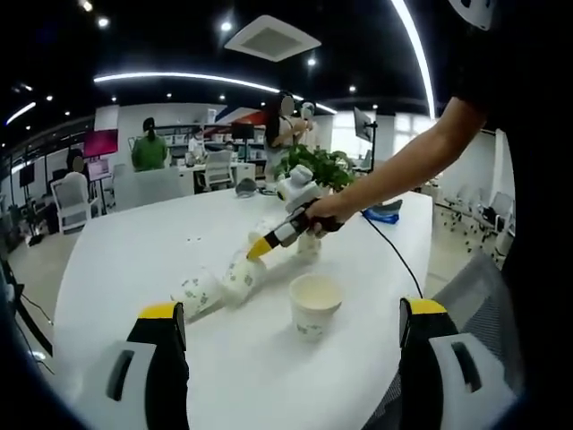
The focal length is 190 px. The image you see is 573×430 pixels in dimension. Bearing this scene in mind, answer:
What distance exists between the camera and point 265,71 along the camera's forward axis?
3.335m

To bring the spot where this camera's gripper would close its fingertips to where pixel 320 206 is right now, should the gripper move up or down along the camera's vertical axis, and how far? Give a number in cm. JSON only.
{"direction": "up", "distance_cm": 6.7}

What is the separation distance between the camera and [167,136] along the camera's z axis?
3.812 meters

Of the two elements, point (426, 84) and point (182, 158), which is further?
point (182, 158)

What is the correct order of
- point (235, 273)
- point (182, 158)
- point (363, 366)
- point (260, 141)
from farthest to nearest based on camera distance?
point (260, 141) > point (182, 158) > point (235, 273) > point (363, 366)

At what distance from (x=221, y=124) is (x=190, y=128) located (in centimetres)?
102.5

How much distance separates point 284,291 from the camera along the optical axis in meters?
0.367

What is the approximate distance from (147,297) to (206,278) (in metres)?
0.167

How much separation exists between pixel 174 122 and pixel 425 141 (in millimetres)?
5747

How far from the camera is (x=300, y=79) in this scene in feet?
12.237

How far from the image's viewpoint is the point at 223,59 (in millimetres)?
2632

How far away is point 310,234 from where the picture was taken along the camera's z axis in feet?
1.276

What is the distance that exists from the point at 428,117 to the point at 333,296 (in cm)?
600.7

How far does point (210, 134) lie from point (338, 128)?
4.046 metres

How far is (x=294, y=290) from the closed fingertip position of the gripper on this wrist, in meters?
0.132

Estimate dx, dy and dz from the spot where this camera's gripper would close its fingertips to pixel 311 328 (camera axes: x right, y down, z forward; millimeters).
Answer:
(31, 110, 109)

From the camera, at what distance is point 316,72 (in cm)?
333.0

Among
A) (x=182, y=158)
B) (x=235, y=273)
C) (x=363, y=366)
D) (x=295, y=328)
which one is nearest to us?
(x=363, y=366)

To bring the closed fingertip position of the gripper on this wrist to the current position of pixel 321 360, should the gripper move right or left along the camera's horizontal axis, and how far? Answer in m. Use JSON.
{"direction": "right", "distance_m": 0.048}

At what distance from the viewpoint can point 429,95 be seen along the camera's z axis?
259.7 centimetres

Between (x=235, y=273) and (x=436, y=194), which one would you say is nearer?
(x=235, y=273)

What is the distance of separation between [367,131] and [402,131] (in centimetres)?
362.8

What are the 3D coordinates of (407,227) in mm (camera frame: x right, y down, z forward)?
(528, 53, 739)

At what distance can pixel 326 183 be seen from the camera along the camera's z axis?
0.852m

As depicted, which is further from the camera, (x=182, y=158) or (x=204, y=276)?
(x=182, y=158)

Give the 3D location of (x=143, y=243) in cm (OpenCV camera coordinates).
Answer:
(-48.6, 9.2, 47.9)

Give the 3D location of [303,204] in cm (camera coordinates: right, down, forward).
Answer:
(2.4, -2.0, 35.1)
